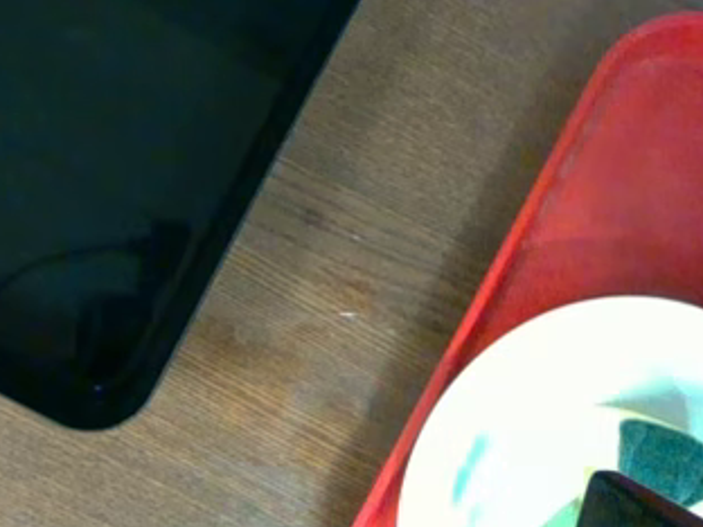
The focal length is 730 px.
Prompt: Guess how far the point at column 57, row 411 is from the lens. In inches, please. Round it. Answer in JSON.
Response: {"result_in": 10}

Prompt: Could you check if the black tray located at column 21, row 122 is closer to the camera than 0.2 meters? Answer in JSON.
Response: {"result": false}

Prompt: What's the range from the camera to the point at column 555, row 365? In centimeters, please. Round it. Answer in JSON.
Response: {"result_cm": 33}

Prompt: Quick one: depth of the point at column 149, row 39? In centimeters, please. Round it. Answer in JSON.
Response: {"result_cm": 29}

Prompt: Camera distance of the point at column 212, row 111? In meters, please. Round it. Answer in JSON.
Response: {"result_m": 0.29}

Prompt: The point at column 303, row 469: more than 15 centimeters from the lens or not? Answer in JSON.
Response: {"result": true}

